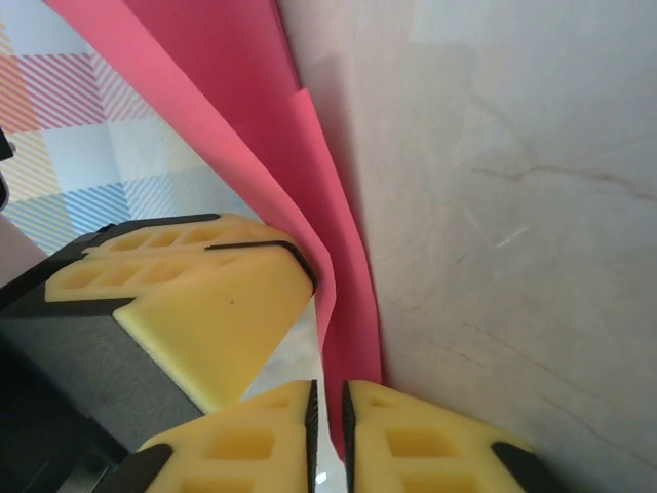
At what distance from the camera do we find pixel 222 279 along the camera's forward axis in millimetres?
87

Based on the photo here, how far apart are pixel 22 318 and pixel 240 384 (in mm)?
49

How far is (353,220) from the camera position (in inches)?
3.32

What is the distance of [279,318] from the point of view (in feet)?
0.306

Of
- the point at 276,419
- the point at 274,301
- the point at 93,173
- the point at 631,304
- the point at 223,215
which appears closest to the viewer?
the point at 631,304

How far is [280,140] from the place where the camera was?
0.088m

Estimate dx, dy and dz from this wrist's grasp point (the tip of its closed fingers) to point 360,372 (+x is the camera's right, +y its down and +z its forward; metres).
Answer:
(0.007, -0.006, 0.003)

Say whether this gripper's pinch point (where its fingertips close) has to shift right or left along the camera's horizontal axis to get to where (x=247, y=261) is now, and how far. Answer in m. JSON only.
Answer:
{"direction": "left", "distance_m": 0.018}

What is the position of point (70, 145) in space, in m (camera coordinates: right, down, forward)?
(-0.345, -0.140, 0.545)

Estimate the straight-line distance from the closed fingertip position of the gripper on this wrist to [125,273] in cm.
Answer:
5.8

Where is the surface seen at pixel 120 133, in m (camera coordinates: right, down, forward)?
(-0.206, -0.117, 0.407)

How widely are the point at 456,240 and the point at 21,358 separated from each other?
0.323 ft

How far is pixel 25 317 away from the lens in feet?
0.281

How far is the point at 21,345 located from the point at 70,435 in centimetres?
3.5

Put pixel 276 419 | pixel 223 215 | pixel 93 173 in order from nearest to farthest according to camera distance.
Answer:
pixel 276 419, pixel 223 215, pixel 93 173

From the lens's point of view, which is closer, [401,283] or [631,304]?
[631,304]

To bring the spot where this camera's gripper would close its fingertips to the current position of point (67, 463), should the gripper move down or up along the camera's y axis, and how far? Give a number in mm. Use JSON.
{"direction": "down", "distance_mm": 24}

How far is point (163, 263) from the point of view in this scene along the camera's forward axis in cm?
9.8

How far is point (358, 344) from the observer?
0.308 feet

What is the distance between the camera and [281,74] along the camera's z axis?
8.7 centimetres

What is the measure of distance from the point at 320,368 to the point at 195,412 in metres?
0.046

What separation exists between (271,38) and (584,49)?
6.3 cm

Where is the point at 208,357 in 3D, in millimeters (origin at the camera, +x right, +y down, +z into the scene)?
(-25, 24, 87)

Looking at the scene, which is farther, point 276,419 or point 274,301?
point 274,301

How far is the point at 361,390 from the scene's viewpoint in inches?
3.18

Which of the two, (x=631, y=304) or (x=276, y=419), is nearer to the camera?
(x=631, y=304)

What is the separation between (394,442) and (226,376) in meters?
0.040
